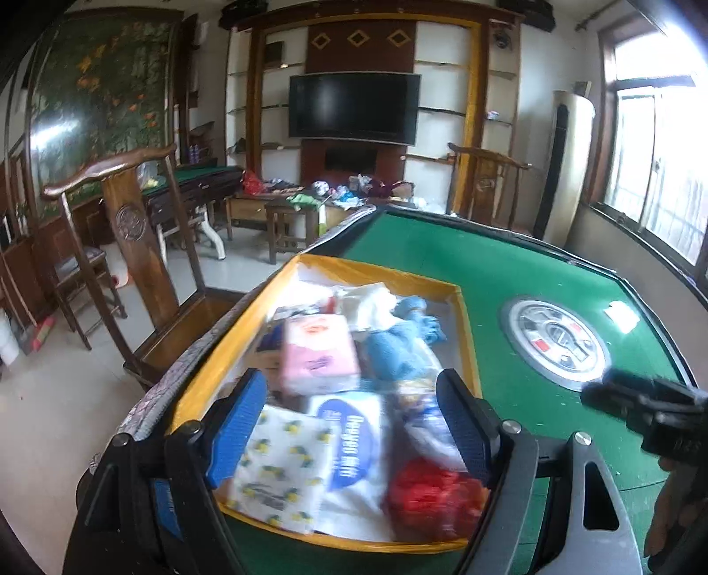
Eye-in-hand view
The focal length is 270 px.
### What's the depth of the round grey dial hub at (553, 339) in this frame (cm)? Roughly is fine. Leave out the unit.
32

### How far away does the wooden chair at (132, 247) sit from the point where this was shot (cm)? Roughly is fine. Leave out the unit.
52

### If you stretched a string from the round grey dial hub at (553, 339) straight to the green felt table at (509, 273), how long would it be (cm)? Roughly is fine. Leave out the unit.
20

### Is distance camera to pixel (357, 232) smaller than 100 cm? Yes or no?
Yes.

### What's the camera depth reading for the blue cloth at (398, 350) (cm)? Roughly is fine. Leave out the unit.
21

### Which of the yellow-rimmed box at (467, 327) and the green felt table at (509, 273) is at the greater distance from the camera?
green felt table

